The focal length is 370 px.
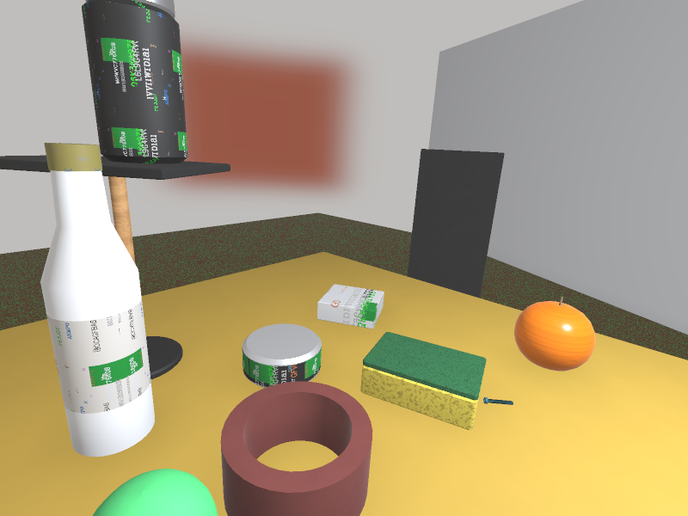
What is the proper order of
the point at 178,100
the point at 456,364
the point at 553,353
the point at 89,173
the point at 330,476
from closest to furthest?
the point at 330,476, the point at 89,173, the point at 178,100, the point at 456,364, the point at 553,353

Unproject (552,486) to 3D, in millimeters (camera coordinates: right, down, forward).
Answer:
(159, 174, 280)

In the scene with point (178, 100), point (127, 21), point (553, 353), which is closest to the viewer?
point (127, 21)

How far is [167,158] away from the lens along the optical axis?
1.102 ft

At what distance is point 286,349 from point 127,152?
9.24 inches

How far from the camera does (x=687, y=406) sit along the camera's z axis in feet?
1.255

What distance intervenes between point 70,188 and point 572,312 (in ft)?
1.576

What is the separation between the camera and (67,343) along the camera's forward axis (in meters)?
0.255

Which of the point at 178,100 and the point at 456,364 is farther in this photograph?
the point at 456,364

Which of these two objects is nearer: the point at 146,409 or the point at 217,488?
the point at 217,488

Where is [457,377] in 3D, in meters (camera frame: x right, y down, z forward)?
(0.106, 0.112, 0.343)

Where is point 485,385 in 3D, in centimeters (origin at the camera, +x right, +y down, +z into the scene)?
(15.3, 13.8, 39.8)

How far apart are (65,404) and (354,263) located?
0.580m

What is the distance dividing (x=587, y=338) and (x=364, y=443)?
295 millimetres

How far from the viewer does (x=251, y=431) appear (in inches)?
10.80

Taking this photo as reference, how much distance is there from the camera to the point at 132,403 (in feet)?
0.946

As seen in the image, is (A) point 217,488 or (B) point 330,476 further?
(A) point 217,488

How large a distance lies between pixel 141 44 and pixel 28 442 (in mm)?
333

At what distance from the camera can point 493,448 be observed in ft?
1.027

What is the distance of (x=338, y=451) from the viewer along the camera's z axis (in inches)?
11.61

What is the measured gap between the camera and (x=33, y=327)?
1.528ft

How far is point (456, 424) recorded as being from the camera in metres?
0.334

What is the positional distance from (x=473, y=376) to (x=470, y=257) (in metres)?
2.411
